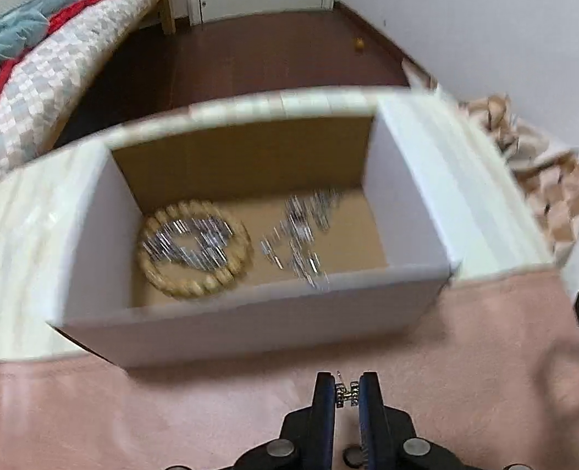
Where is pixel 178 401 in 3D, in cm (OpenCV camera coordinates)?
(-6.4, 8.6, 16.0)

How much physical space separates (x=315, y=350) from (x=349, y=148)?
129 mm

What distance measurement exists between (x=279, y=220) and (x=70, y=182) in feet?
0.70

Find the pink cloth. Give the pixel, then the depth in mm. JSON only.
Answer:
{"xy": [94, 442], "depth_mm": 144}

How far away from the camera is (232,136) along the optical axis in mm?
198

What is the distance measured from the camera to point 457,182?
0.25 m

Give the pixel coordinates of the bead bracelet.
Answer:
(195,255)

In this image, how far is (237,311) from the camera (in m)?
0.13

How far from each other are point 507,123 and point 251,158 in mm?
632

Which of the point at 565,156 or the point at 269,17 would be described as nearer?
the point at 565,156

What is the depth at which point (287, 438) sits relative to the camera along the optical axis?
0.08 metres

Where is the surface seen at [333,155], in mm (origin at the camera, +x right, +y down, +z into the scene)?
(28, -53, 219)

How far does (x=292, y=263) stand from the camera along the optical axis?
0.681 feet

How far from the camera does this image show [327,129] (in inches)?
7.95

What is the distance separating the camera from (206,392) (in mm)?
163

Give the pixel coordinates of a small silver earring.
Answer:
[347, 394]

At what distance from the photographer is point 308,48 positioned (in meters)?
1.45

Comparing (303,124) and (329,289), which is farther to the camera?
(303,124)

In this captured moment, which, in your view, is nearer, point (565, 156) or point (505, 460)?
point (505, 460)

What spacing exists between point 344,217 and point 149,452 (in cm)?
19.0

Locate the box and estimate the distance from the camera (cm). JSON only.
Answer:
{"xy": [253, 324], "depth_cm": 13.9}
